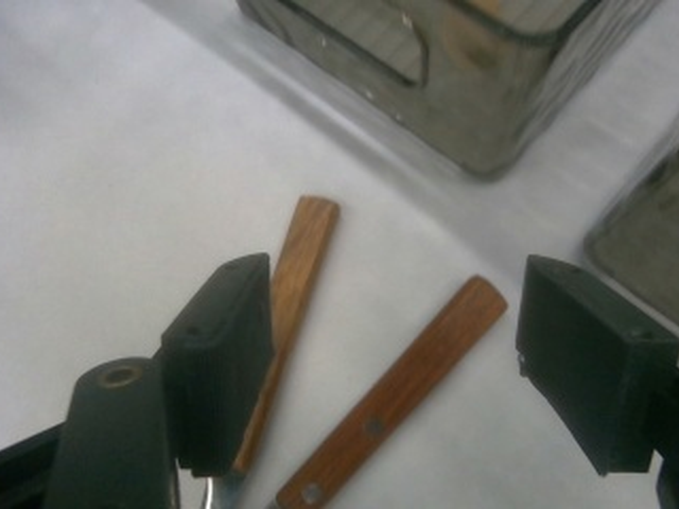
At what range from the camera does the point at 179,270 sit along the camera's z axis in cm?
18.5

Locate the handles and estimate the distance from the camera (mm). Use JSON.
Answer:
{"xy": [296, 278], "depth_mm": 165}

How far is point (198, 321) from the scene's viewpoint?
0.242 feet

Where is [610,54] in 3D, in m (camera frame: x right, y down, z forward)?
(0.106, -0.079, 0.177)

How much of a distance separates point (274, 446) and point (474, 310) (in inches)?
3.25

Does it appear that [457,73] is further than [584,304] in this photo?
Yes

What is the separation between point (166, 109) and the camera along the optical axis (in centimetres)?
21.0

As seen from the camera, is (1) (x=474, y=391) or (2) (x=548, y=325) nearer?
(2) (x=548, y=325)

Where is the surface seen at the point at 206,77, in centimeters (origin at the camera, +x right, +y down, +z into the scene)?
(-6.0, -8.1, 21.2)

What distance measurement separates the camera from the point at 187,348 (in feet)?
0.220

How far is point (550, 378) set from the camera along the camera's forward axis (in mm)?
85

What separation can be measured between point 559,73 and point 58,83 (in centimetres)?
22.1

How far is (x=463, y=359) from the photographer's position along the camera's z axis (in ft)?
0.522

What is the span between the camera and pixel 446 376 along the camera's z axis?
0.158m

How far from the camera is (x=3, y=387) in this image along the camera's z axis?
0.592ft

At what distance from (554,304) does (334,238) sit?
0.106 meters

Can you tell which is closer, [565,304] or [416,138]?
[565,304]

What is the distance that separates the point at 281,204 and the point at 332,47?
64 millimetres
